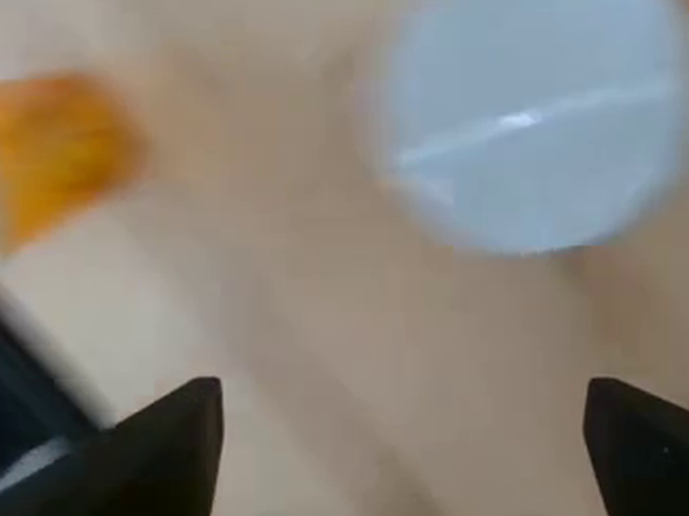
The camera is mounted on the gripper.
What is the depth gap between the gripper fingertips and the orange bottle located at (x=1, y=175), along the approach direction only (millimeters)?
47
What is the depth gap between the gripper fingertips and the white cap located at (x=540, y=98), along the approach direction only (millimeters)?
8
In the gripper's own frame, what is the left/right and up/down move toward the orange bottle located at (x=1, y=175) (millimeters)?
left 86, up 28
Left or right: where is the white cap located at (x=540, y=98) relative to the jaws?
right
